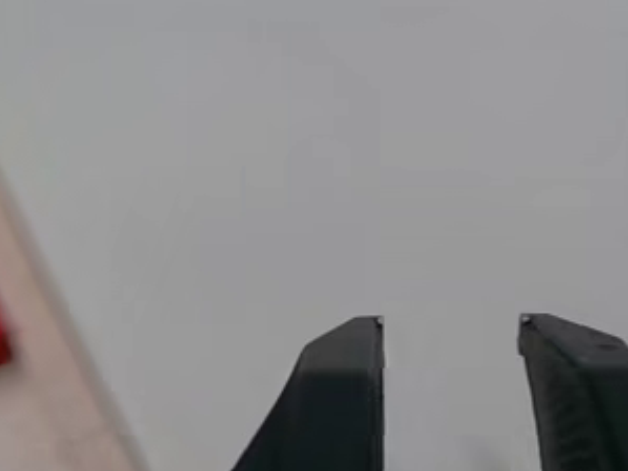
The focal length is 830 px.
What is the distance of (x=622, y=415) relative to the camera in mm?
70

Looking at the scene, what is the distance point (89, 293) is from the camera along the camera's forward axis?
153 mm

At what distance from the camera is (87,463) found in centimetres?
13.2

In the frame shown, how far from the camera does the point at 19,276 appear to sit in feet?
0.495

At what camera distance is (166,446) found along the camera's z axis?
0.136 m

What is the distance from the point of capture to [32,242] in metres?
0.159

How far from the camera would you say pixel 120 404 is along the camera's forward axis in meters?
0.140

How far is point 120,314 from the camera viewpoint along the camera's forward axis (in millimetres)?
151
